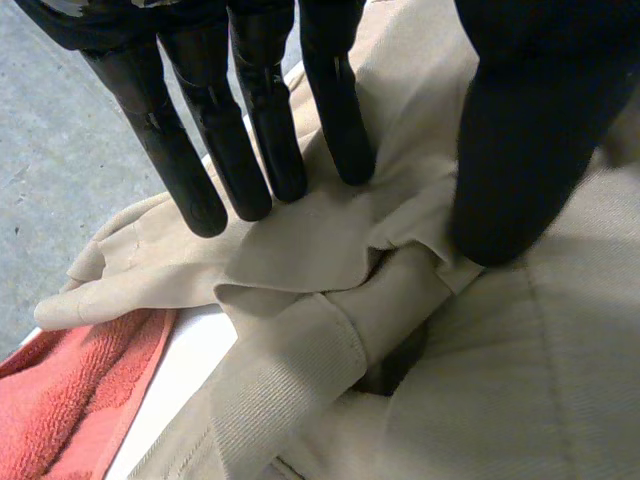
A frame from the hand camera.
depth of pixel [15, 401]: 8.2 in.
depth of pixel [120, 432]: 6.9 in.
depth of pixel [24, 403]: 8.1 in.
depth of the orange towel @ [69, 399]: 8.0 in.
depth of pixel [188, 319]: 8.5 in.
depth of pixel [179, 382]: 7.1 in.
